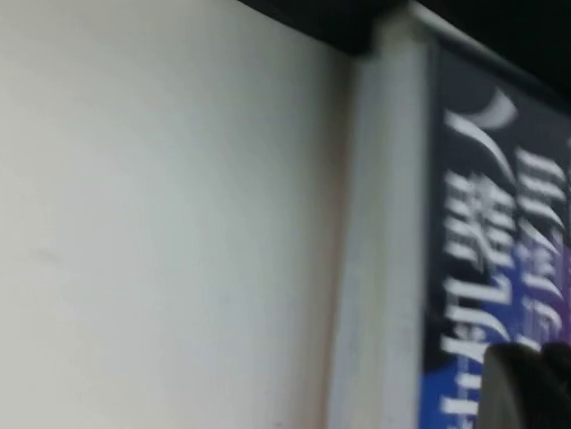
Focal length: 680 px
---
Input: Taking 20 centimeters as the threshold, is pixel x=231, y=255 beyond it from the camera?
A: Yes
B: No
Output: A: Yes
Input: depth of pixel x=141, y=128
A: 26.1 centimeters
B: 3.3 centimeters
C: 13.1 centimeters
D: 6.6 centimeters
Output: A: 26.1 centimeters
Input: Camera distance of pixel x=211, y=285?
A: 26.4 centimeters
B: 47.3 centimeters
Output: A: 26.4 centimeters
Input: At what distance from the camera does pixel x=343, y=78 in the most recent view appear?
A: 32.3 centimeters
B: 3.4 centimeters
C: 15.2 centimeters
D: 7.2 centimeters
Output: A: 32.3 centimeters
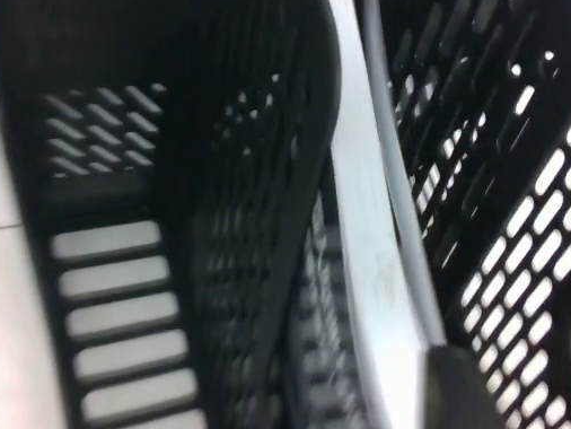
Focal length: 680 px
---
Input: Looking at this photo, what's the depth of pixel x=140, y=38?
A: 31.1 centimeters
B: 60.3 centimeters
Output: A: 31.1 centimeters
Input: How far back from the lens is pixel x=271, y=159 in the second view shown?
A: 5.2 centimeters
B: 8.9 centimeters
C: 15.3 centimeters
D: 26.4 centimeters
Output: D: 26.4 centimeters
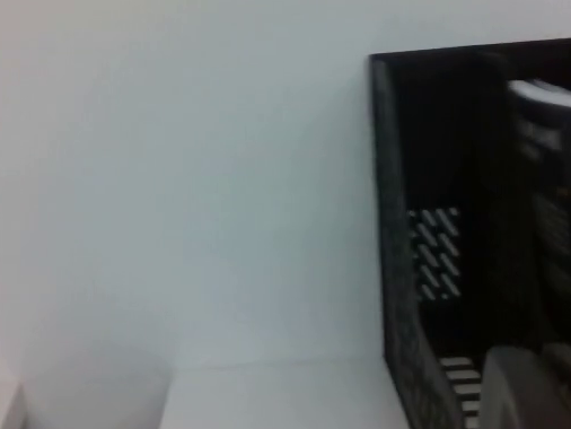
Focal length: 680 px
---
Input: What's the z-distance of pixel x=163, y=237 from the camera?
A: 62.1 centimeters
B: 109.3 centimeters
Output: A: 62.1 centimeters
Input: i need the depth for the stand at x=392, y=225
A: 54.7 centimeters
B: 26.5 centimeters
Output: A: 54.7 centimeters
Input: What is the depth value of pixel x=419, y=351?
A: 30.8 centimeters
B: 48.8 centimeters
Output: B: 48.8 centimeters
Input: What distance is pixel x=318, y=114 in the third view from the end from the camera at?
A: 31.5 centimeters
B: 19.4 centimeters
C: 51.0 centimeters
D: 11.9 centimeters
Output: A: 31.5 centimeters
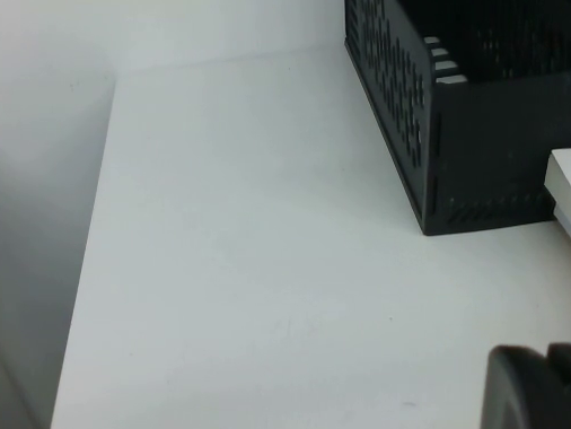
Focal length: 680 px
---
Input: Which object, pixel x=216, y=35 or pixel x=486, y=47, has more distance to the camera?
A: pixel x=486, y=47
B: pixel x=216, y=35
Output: B: pixel x=216, y=35
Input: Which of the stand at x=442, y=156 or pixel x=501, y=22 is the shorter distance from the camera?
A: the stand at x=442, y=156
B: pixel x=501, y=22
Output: A: the stand at x=442, y=156
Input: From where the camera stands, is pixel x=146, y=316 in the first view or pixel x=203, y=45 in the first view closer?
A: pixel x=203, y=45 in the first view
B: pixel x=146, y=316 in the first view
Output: B: pixel x=146, y=316 in the first view
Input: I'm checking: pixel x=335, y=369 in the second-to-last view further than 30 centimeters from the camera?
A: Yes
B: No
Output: A: Yes
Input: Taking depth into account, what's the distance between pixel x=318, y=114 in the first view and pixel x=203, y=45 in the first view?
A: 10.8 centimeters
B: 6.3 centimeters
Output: B: 6.3 centimeters
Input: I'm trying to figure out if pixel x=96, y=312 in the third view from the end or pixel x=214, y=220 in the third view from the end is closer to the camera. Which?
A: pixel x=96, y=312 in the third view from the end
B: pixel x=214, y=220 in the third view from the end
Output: B: pixel x=214, y=220 in the third view from the end
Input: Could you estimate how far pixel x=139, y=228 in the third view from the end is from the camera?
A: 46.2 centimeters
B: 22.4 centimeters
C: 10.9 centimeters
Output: A: 46.2 centimeters
